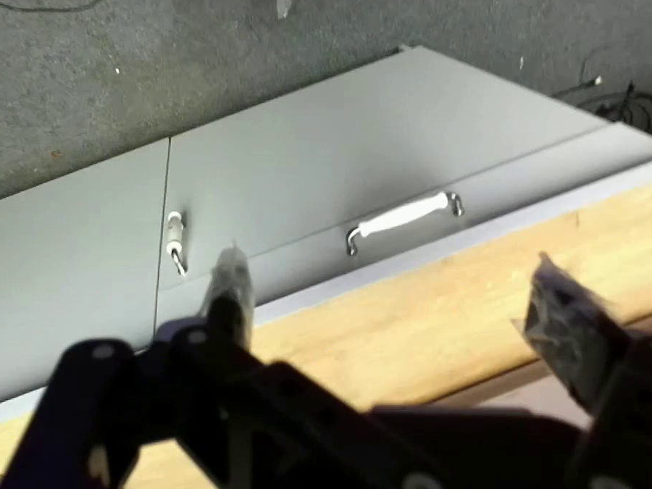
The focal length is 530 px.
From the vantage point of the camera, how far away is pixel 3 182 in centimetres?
124.1

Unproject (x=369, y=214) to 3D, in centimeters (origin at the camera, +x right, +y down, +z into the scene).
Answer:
(5.0, -3.6, 63.2)

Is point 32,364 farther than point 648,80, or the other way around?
point 648,80

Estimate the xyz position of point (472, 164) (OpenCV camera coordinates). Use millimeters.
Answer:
(177, -97, 665)

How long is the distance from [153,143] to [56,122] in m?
0.226

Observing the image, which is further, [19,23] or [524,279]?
[19,23]

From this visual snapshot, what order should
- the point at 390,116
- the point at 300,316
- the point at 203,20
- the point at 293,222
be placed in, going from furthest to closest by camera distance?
the point at 203,20 → the point at 390,116 → the point at 293,222 → the point at 300,316

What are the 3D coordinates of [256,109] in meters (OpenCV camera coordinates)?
(-0.157, -0.305, 1.184)

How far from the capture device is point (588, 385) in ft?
0.449

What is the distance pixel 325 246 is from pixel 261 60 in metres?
0.788

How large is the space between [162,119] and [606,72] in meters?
1.142

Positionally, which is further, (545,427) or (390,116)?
(390,116)

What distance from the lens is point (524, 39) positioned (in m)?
1.354

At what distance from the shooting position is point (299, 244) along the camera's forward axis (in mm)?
626

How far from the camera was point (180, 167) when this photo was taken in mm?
1007

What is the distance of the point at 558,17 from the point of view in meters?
1.348

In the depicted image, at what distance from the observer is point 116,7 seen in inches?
44.31

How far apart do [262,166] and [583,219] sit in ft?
1.655

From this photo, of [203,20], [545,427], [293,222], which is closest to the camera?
[545,427]

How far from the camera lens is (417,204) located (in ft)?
1.931

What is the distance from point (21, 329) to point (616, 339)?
2.348 ft

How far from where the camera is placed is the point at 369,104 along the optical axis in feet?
3.219

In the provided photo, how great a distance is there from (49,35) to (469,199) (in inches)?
39.99
